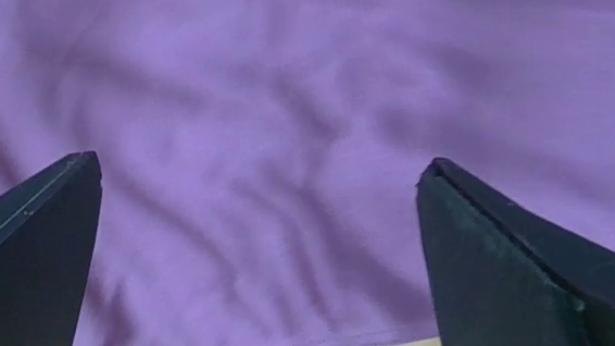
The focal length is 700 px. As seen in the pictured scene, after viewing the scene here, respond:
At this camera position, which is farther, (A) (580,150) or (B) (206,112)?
(B) (206,112)

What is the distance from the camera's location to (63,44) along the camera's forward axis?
1.036 feet

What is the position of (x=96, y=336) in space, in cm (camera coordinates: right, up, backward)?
(-10.1, -7.7, -33.8)

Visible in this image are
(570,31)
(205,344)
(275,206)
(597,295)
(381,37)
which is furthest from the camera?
(205,344)

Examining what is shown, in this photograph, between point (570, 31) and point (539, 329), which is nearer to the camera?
point (539, 329)

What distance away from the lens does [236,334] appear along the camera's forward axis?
1.035 feet

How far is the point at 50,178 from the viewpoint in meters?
0.125

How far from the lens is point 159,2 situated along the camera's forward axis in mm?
298

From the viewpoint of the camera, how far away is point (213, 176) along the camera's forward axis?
305 mm

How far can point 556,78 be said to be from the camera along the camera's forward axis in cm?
25.7

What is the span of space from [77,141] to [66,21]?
0.186 feet

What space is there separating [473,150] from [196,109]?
0.117m

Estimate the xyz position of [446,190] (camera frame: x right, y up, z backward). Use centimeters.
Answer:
(2.4, -0.3, -12.5)

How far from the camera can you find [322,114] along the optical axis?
28.5cm

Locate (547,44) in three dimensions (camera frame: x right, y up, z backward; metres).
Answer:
(0.086, 0.047, -0.256)

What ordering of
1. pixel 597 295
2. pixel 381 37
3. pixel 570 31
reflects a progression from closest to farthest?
pixel 597 295, pixel 570 31, pixel 381 37

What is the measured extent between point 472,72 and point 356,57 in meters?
0.044

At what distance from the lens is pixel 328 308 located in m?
0.300

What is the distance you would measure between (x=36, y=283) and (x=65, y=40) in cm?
23.2

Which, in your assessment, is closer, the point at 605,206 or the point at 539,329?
the point at 539,329

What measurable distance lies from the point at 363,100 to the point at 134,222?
0.121m

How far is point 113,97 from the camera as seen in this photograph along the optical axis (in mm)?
313
